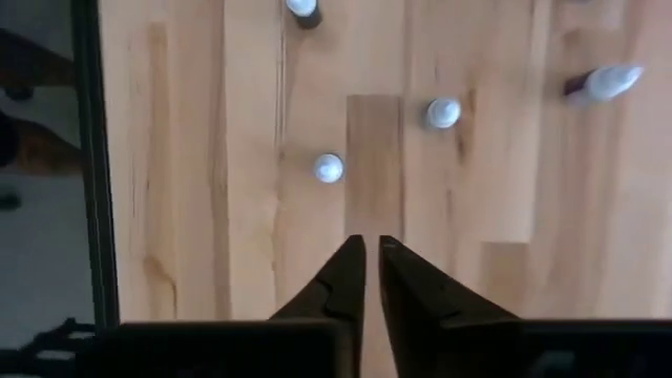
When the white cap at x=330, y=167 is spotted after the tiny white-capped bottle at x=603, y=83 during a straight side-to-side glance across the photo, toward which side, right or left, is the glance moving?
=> left
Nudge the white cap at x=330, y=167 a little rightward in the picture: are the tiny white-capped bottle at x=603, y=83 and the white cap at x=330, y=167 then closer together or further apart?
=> closer together
